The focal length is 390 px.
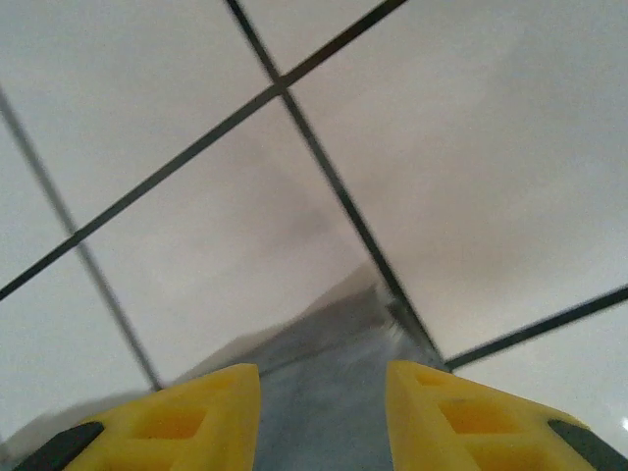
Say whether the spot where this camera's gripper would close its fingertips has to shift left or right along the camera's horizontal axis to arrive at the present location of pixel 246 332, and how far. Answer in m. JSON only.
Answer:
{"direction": "left", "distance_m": 0.025}

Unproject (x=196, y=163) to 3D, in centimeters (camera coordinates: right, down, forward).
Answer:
(-4.0, -2.6, 13.2)

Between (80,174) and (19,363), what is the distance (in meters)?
0.09

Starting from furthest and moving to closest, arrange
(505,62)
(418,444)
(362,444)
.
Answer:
1. (362,444)
2. (505,62)
3. (418,444)

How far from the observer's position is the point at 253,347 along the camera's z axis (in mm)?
135

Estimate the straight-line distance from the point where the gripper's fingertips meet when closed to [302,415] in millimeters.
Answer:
47

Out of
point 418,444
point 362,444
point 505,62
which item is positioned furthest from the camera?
point 362,444

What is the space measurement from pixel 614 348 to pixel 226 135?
130 millimetres

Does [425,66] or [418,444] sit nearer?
[418,444]

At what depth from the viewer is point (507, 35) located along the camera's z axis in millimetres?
102

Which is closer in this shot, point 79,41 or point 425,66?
point 425,66

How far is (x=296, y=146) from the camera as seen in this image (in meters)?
0.12

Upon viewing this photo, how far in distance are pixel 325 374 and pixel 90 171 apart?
0.11 m

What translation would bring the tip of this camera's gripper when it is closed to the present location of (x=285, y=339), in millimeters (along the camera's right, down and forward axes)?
(-12, -1, 38)

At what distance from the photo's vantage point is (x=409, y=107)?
111mm

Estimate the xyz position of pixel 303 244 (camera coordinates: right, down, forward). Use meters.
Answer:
(-0.003, 0.002, 0.125)

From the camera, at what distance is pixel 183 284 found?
139 mm

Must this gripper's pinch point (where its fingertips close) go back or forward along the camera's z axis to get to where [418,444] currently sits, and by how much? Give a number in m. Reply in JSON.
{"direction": "back", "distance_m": 0.027}

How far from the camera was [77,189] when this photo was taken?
0.15m

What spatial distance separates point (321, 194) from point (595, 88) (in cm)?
7.7

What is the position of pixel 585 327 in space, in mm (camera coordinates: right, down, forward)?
(75, 24, 106)

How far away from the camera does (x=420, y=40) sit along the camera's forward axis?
0.11 m

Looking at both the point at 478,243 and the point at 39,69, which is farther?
the point at 39,69

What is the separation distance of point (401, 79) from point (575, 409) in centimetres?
10.6

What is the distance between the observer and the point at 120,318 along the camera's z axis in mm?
149

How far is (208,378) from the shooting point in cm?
8.1
